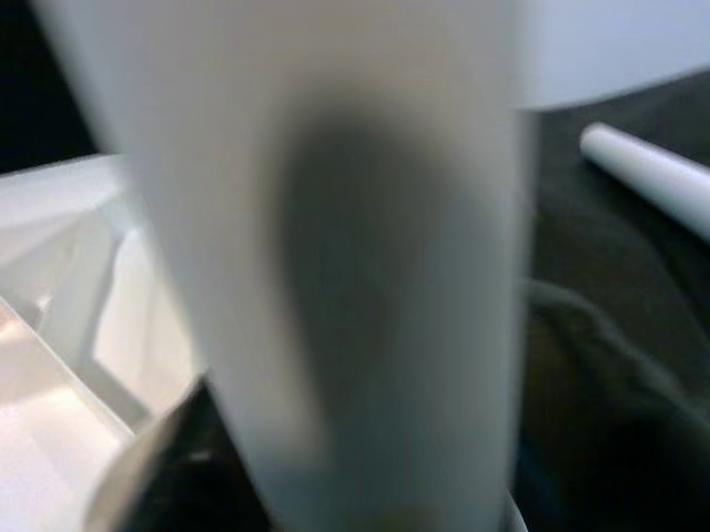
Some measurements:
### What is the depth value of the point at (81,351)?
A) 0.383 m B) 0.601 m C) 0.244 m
C) 0.244 m

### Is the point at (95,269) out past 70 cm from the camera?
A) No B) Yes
A) No

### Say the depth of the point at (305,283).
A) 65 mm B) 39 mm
A) 65 mm

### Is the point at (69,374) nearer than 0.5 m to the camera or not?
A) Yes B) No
A) Yes

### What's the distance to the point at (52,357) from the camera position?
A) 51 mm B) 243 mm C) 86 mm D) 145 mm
B) 243 mm

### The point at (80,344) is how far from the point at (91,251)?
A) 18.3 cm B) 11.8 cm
B) 11.8 cm

